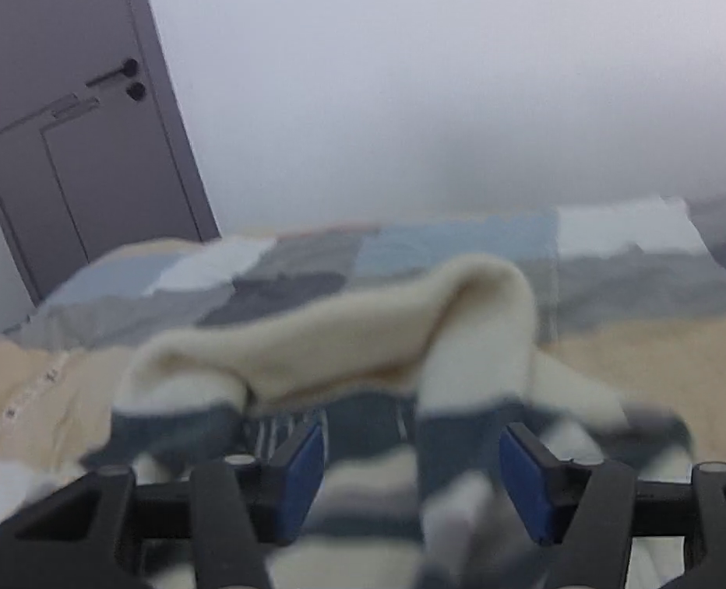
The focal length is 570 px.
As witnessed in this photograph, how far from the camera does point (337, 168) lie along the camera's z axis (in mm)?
1282

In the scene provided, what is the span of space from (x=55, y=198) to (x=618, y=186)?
1.539 meters

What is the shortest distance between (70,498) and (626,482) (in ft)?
0.292

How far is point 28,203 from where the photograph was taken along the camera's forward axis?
1612mm

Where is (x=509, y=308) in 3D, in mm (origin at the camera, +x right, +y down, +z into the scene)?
(120, 11, 466)

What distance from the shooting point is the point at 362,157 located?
1.255m

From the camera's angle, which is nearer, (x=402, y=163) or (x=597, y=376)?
(x=597, y=376)

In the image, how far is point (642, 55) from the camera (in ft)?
3.208

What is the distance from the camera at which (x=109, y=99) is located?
1358mm

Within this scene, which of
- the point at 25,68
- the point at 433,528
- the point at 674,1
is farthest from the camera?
the point at 25,68

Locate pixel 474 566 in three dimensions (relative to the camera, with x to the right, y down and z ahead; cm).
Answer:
(6.2, 15.6, 30.1)

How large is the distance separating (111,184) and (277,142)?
0.536 meters

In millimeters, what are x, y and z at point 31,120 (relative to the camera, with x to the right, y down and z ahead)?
(-992, -512, 1463)

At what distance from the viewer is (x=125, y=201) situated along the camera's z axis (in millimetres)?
1494

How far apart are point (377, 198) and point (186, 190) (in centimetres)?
50.5

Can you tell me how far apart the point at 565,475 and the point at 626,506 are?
0.017 m

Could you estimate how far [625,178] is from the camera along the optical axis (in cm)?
110.3

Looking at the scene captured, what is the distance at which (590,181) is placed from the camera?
1.130m

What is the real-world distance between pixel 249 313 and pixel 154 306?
18.5 centimetres

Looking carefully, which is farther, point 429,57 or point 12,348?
point 429,57

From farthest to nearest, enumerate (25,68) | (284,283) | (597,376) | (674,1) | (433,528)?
(25,68) > (674,1) > (284,283) > (597,376) > (433,528)

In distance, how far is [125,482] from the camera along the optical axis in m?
0.085

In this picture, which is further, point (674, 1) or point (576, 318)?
point (674, 1)
